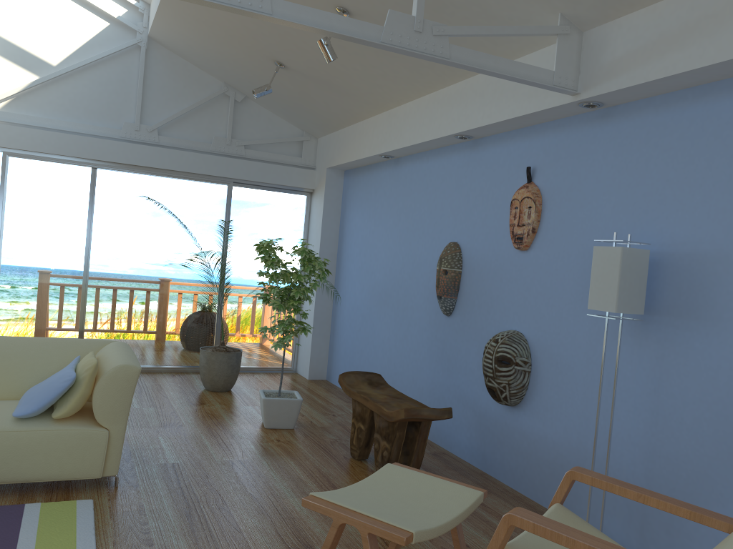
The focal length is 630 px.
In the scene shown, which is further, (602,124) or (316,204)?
(316,204)

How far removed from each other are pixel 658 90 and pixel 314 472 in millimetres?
2761

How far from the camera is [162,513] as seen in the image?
3.02 meters

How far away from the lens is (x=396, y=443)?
3689 mm

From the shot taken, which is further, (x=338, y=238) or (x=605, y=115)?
(x=338, y=238)

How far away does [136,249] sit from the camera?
20.2 feet

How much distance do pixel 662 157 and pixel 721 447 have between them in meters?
1.32

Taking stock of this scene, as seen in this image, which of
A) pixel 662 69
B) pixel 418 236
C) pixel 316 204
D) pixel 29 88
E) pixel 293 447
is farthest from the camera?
pixel 316 204

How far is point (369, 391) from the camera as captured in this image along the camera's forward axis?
415 cm

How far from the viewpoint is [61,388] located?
3.15 m

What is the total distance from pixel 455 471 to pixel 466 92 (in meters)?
2.47

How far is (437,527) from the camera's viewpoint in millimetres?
2175

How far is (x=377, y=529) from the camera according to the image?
6.82 feet

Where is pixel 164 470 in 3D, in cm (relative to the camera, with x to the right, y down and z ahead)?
(-114, 111, 360)

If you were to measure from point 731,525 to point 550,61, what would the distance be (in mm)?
2458

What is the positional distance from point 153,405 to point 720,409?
396 centimetres

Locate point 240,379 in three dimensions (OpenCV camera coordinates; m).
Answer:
(-1.26, 1.04, 6.31)

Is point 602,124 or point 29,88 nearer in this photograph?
point 602,124

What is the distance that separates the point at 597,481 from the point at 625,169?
5.45ft

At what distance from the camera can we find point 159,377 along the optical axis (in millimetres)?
6042

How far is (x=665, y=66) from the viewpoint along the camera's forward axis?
2.77m

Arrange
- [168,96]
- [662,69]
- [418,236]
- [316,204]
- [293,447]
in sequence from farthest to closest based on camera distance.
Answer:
1. [316,204]
2. [168,96]
3. [418,236]
4. [293,447]
5. [662,69]

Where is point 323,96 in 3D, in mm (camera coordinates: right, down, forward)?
(-376, -1577, 5606)
